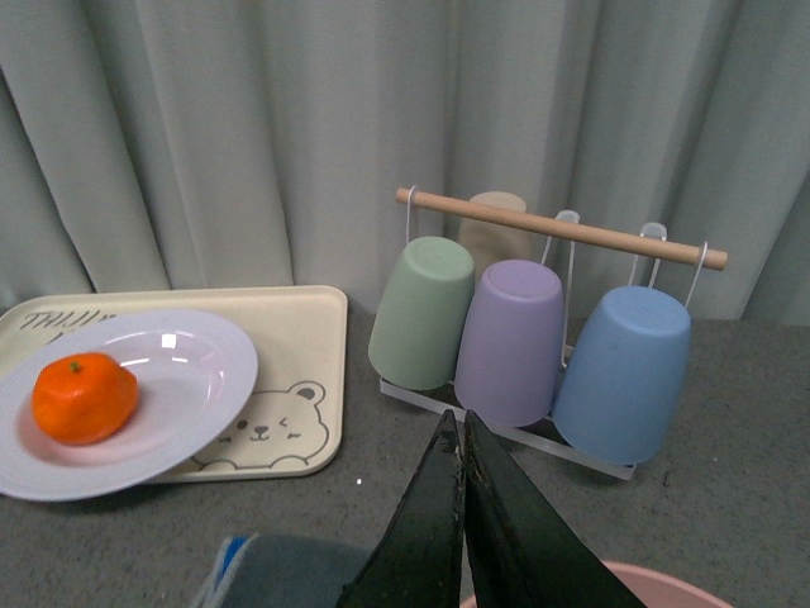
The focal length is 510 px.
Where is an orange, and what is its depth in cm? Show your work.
Pixel: (85, 395)
Edges: (84, 354), (84, 443)
Apparent size = 443 - 354 = 89 px
Physical size ≈ 7.4 cm
Depth = focal length × physical size / apparent size = 510 × 7.4 / 89 = 42.4 cm
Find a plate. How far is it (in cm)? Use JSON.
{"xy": [193, 360], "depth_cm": 50.3}
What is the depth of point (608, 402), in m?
0.324
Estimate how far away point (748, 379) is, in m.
0.500
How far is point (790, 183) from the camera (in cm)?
49.6
